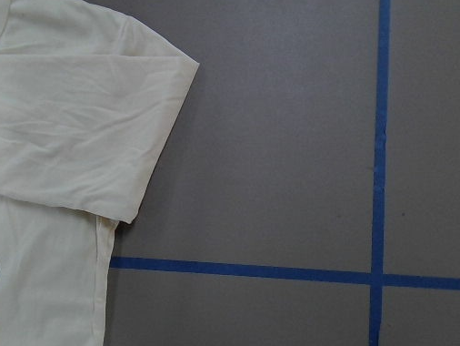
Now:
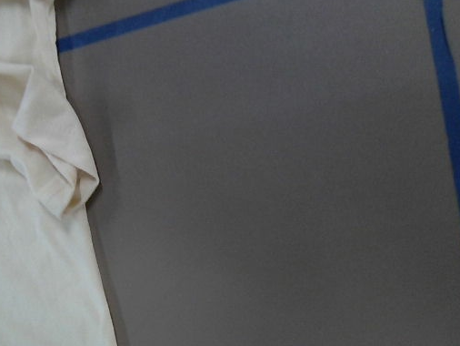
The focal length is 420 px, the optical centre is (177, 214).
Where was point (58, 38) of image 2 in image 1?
[111, 258]
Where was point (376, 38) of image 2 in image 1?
[338, 334]
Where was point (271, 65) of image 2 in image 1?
[266, 329]
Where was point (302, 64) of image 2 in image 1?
[287, 336]
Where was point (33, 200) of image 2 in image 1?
out of view
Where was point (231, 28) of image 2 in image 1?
[244, 294]
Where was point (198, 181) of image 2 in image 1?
out of view
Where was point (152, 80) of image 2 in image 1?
[178, 313]
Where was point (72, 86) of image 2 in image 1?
[112, 297]
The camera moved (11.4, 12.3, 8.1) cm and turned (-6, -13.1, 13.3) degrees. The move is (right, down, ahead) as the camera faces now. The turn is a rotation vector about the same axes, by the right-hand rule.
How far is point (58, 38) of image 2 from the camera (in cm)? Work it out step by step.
In image 1: (111, 258)
Lens distortion: small
Without the rotation = (111, 258) rotated by (6, 13.1, -13.3) degrees = (214, 217)
Shift in y = 217 - 38 = 179 px
Pixels from centre = 217 - 214 = 3 px
Depth = (focal length * move down - pixels from centre * move ahead) / shift = (420 * 12.3 - 3 * 8.1) / 179 = (5166 - 24.3) / 179 = 5141.7 / 179 = 28.7 cm
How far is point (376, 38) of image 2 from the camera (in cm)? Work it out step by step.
In image 1: (338, 334)
Lens distortion: small
Without the rotation = (338, 334) rotated by (6, 13.1, -13.3) degrees = (477, 244)
Shift in y = 244 - 38 = 206 px
Pixels from centre = 244 - 214 = 30 px
Depth = (focal length * move down - pixels from centre * move ahead) / shift = (420 * 12.3 - 30 * 8.1) / 206 = (5166 - 243) / 206 = 4923 / 206 = 23.9 cm
